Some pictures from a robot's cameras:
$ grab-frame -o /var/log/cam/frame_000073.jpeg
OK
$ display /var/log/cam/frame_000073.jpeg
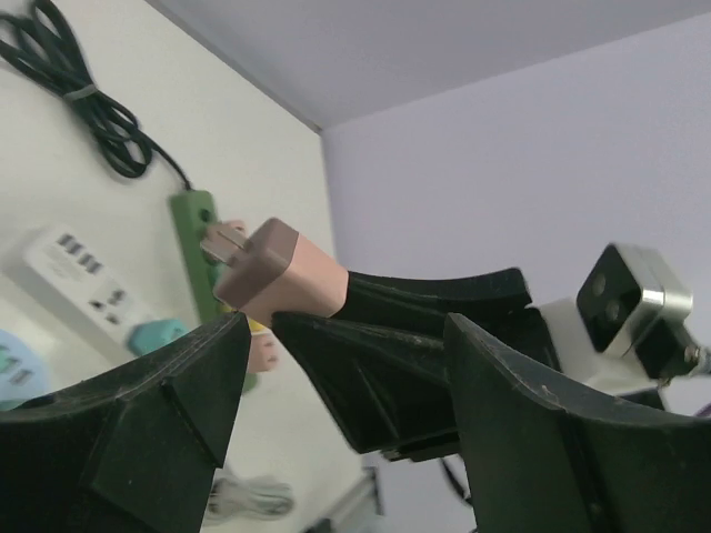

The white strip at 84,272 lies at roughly thirty-five centimetres from the camera.
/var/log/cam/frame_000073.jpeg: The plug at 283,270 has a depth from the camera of seventeen centimetres.
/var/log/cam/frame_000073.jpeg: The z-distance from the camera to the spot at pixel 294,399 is sixty-six centimetres.
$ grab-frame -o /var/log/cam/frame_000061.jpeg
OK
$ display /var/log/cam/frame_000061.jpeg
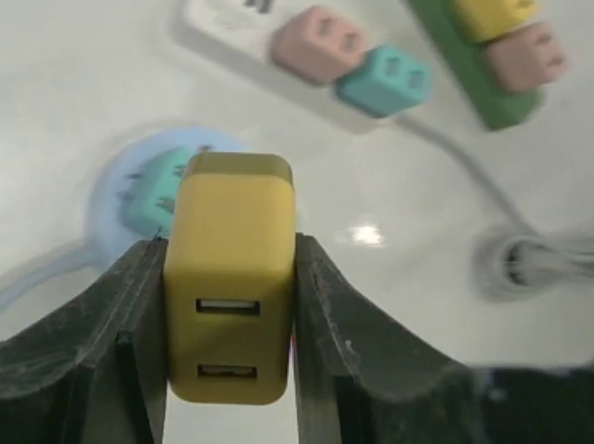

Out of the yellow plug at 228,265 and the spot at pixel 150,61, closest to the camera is the yellow plug at 228,265.
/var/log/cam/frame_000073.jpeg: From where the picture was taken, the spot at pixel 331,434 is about seventy-five centimetres away.
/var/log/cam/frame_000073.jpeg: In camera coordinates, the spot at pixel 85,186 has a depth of forty centimetres.
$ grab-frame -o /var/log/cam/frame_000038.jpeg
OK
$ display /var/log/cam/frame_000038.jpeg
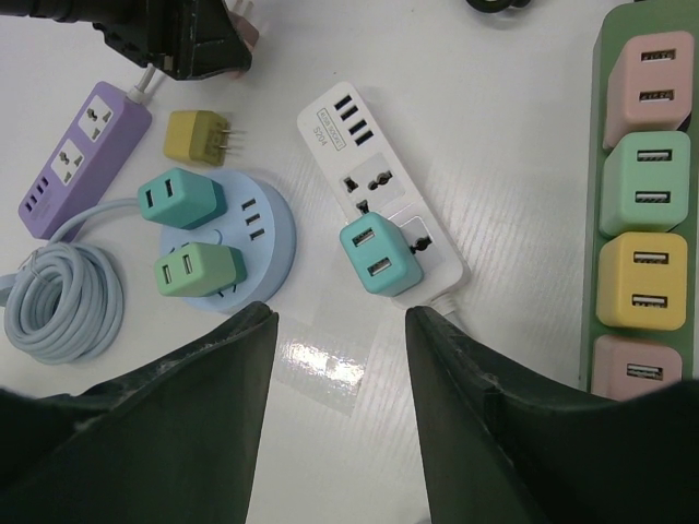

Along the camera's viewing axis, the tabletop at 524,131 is twenty-seven centimetres out.
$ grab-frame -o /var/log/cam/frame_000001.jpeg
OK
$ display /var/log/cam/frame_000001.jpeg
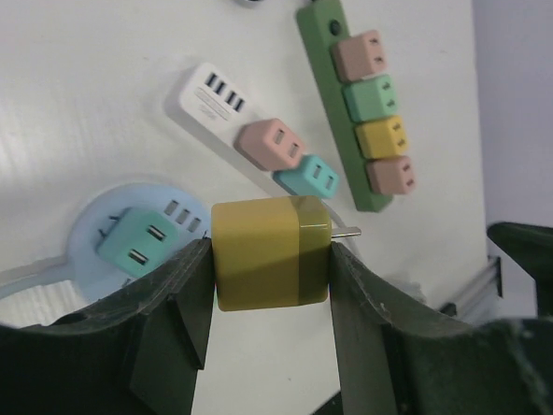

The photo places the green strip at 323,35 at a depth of thirty-seven centimetres.
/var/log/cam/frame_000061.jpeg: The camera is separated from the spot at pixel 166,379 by eleven centimetres.
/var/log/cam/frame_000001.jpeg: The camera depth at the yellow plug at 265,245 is thirteen centimetres.
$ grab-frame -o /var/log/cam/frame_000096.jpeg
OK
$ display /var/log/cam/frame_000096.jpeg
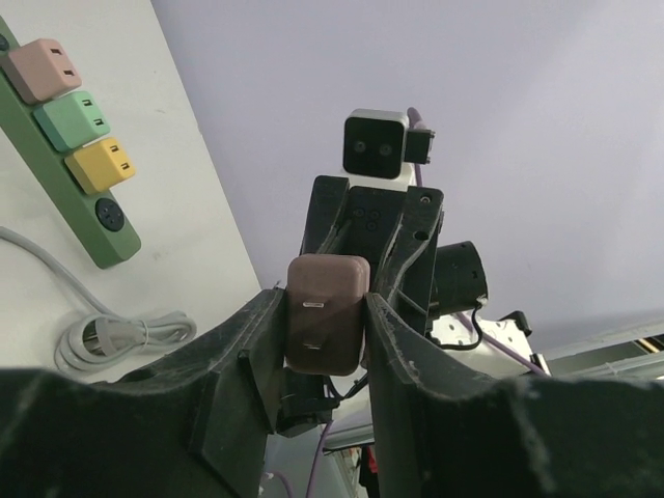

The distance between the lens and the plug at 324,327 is thirteen centimetres.
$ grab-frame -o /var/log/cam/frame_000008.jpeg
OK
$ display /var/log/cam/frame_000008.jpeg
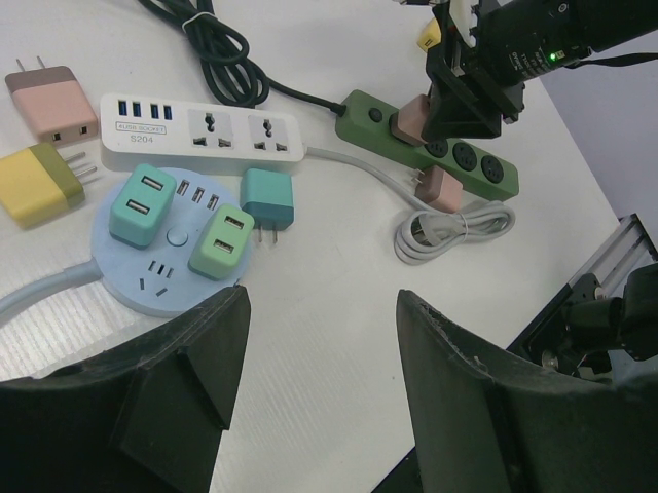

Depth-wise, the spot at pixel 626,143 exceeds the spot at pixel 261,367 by thirty-two centimetres.
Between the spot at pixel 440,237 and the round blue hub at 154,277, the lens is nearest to the round blue hub at 154,277.
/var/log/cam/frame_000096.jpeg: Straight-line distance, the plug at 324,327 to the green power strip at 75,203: thirty-six centimetres.
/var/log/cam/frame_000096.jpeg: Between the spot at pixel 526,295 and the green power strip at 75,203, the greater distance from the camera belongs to the spot at pixel 526,295.
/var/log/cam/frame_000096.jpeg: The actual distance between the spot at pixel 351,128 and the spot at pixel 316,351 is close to eighteen centimetres.
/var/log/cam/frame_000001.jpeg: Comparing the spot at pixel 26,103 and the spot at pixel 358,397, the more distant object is the spot at pixel 26,103.
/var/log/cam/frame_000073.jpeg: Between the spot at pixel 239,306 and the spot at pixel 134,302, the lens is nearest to the spot at pixel 239,306.
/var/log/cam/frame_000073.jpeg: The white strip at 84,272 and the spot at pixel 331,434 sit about fifty-one centimetres from each other.
